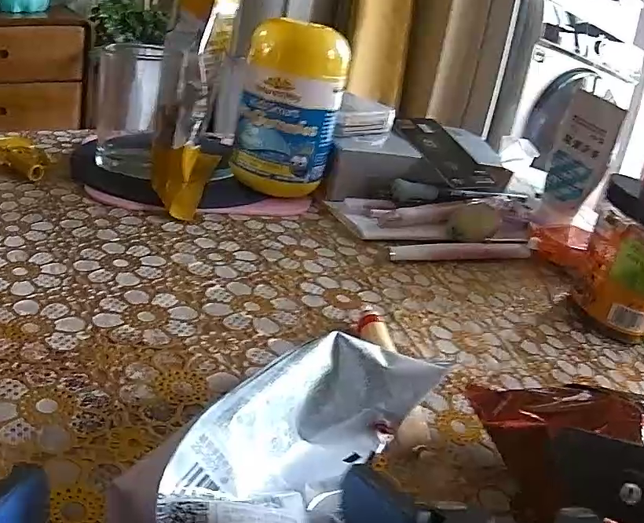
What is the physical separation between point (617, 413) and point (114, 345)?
0.18 meters

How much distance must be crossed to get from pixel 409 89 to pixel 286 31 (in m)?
1.23

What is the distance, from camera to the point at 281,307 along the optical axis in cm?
26.4

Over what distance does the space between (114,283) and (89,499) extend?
12.2 centimetres

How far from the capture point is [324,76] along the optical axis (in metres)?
0.34

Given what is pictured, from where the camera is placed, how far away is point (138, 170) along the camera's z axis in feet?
1.15

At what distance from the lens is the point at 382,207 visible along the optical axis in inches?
15.02

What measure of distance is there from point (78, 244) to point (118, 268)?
0.03 metres

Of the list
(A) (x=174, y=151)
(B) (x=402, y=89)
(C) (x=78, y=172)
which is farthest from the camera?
(B) (x=402, y=89)

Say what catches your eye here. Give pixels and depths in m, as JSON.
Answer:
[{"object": "silver-white snack packet", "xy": [265, 478], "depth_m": 0.138}]

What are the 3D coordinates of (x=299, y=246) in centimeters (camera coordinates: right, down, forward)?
(-1.2, -0.8, 32.5)

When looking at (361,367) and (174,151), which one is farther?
(174,151)

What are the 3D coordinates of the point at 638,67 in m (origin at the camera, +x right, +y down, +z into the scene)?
(1.159, -0.708, 1.808)

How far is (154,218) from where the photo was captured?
31.6 centimetres

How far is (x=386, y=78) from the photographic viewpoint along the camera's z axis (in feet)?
4.82

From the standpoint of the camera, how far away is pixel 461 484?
0.19m

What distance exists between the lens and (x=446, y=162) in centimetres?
41.4

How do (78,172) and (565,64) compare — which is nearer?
(78,172)
